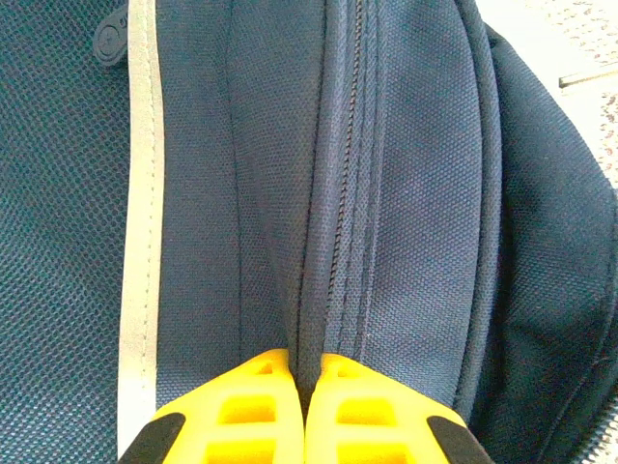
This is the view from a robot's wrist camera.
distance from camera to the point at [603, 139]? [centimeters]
68 cm.
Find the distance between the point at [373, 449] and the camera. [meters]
0.06 m.
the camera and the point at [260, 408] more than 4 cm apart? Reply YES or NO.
YES.
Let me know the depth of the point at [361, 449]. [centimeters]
6 cm.
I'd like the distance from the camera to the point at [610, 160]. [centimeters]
68 cm.
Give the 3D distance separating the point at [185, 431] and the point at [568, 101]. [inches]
35 in.
